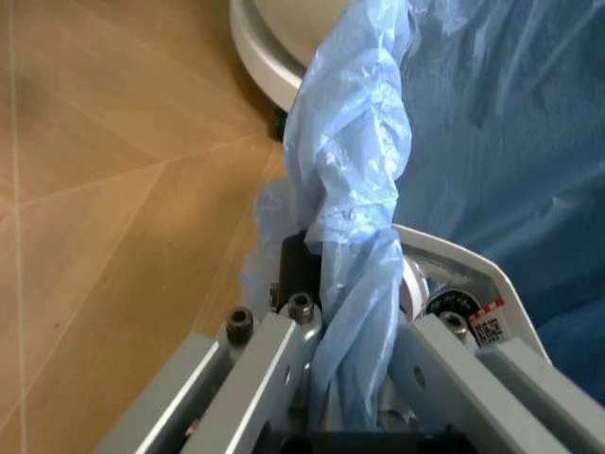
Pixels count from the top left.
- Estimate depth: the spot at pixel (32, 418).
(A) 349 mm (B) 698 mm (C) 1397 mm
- A
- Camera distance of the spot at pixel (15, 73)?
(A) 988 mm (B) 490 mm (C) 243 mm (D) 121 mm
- B
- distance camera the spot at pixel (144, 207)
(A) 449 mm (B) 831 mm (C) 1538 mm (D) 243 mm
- A
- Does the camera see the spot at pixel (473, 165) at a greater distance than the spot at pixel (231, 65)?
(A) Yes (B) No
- B
